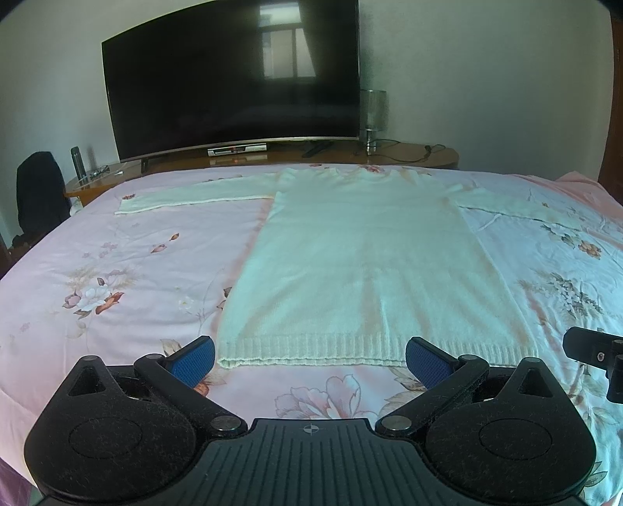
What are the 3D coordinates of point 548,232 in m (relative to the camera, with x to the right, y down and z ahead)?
(0.513, -0.083, 0.478)

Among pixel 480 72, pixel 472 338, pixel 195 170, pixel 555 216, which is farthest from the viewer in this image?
pixel 480 72

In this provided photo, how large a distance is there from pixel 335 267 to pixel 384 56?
1267 mm

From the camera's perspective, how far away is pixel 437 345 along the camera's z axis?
10.99 inches

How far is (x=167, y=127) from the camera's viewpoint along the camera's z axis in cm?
111.5

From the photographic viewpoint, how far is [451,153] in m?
1.223

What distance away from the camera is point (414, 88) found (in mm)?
1163

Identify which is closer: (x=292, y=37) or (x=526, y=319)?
(x=526, y=319)

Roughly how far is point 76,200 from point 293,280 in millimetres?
1722

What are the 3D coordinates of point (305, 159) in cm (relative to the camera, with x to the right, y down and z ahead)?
(-3.1, -43.4, 108.5)

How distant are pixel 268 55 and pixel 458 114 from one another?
964 mm

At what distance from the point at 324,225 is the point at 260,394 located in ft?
1.020

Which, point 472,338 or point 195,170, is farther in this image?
point 195,170

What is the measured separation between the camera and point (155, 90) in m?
0.993

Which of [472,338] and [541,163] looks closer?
[472,338]

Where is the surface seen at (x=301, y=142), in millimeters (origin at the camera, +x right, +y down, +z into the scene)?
(-49, -576, 1219)

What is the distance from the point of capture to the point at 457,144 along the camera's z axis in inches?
51.36

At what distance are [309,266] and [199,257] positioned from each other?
0.563ft

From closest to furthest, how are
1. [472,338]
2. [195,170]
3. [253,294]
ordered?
[472,338] < [253,294] < [195,170]

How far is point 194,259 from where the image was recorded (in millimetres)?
419

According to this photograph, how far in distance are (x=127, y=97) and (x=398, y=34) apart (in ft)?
4.362

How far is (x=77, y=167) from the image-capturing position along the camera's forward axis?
4.200ft

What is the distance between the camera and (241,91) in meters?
1.024
